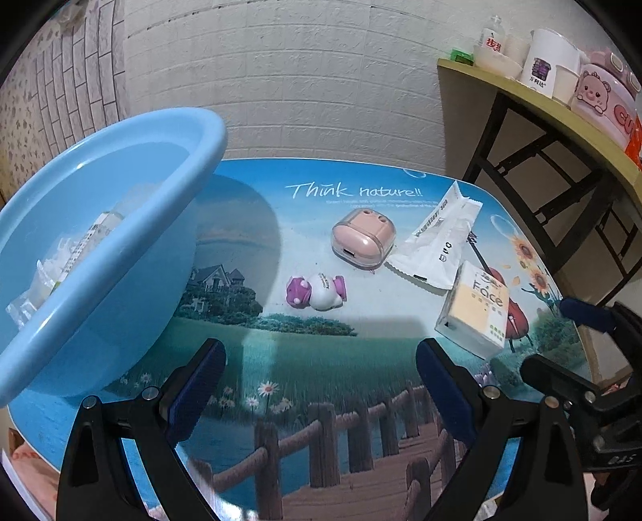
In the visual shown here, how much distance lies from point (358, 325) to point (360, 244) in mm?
53

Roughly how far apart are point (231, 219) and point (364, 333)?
5.67 inches

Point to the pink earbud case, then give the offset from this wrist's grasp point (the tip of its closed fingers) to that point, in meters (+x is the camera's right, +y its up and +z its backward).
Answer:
(363,241), offset (0.029, 0.055, -0.031)

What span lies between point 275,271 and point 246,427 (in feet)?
0.341

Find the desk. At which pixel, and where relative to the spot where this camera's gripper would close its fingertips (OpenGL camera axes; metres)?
[248, 200], offset (-0.068, 0.102, -0.090)

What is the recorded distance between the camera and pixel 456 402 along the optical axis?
68mm

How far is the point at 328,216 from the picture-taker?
0.705 feet

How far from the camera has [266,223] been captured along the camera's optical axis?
0.202 meters

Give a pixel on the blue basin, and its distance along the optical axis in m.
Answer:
(120, 225), 0.051 m

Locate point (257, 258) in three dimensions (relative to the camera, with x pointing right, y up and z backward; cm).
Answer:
(-4.6, 0.9, -17.5)

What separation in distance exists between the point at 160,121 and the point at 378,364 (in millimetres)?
245

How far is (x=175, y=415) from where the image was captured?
0.191 feet

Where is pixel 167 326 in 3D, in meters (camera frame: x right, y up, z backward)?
(-0.098, -0.035, -0.133)

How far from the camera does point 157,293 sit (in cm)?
9.6

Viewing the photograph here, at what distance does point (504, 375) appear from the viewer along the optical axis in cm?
12.8

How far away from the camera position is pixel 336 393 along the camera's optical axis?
120 mm

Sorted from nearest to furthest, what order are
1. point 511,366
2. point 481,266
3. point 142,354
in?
point 142,354
point 511,366
point 481,266

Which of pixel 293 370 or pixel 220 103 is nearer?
pixel 293 370

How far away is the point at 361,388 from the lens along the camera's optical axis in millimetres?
123

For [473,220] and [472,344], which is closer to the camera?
[472,344]
